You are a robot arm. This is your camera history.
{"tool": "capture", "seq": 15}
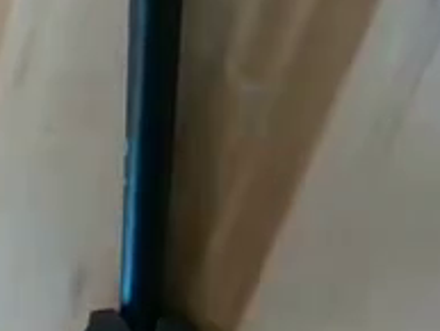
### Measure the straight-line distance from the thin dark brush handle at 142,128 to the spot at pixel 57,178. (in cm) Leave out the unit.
1.0

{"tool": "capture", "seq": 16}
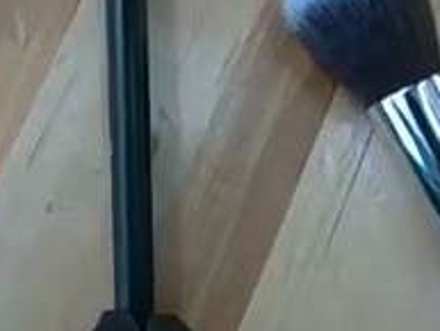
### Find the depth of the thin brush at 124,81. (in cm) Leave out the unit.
9.8

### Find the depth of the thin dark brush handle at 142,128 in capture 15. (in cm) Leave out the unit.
7.3

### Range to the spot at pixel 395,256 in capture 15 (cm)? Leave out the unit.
7.5

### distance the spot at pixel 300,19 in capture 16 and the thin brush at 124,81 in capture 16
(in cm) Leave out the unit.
2.6

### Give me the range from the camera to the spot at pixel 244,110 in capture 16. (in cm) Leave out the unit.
10.3

